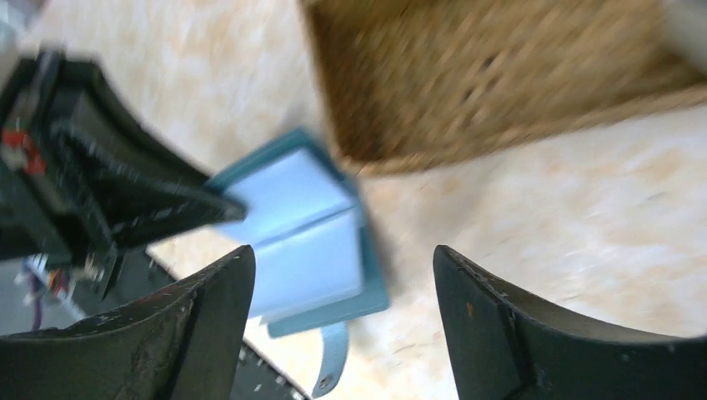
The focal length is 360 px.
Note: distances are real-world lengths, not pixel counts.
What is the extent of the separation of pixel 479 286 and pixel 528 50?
0.175 m

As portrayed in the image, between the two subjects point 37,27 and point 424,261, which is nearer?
point 424,261

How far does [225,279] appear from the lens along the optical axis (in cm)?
11.2

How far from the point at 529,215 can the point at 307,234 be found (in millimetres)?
149

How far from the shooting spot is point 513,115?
8.62 inches

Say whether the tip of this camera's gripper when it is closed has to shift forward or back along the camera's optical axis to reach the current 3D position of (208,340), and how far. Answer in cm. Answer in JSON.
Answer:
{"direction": "back", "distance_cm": 5.1}

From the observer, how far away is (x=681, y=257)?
0.195m

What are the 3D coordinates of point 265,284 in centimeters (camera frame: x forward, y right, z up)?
(26.1, -6.4, -5.9)

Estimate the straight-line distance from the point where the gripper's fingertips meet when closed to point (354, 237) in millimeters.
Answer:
98

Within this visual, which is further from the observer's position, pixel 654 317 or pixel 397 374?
pixel 397 374

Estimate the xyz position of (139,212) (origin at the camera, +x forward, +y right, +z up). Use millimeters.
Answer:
(210, -126, -6)

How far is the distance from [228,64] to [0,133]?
7.37 inches

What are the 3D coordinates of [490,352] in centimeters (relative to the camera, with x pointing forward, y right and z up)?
(9.0, 3.4, -3.8)

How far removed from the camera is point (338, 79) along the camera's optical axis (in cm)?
23.4

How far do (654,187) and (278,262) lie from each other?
238mm

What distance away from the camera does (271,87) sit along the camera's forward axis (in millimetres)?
284

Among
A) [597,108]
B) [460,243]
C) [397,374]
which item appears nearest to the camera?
[597,108]

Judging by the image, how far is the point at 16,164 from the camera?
14.3 cm

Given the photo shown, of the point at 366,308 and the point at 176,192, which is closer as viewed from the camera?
the point at 176,192

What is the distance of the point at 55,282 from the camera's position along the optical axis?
410mm

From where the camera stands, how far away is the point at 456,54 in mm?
229

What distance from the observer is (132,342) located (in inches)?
2.52

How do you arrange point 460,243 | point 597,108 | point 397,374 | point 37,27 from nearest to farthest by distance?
1. point 597,108
2. point 460,243
3. point 397,374
4. point 37,27

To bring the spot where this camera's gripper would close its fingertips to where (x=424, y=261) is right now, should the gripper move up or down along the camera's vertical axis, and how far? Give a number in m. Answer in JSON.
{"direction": "down", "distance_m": 0.020}

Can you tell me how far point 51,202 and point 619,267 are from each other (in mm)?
299

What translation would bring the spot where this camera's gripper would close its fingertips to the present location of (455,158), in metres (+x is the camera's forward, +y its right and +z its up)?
(0.043, 0.058, 0.044)

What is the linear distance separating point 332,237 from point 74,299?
341mm
